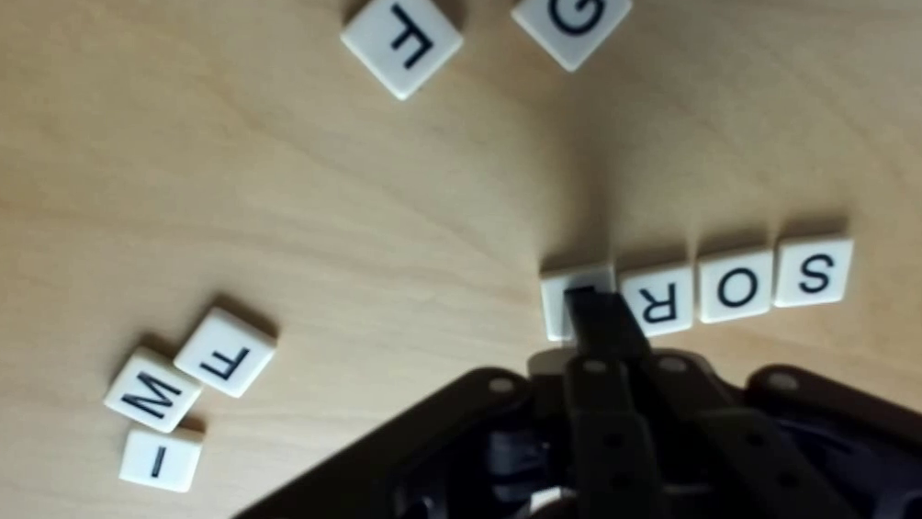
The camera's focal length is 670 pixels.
the white tile at (401, 36) width (cm): 1.8
distance from camera to the white tile at (401, 36) (cm): 13.7
